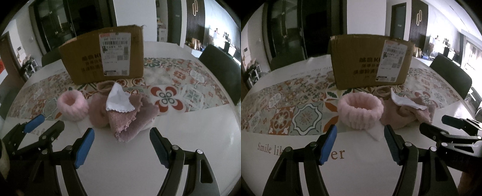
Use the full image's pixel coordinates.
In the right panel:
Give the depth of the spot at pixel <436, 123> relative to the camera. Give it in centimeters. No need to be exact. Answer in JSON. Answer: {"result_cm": 19}
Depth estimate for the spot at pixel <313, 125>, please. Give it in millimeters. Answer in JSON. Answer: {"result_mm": 188}
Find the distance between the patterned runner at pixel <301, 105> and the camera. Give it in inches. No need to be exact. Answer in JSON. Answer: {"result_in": 9}
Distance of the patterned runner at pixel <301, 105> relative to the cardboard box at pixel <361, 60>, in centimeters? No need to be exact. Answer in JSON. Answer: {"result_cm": 21}
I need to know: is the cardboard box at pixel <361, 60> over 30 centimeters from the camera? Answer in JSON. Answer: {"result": false}
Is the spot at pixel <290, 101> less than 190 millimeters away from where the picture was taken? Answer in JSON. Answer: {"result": false}
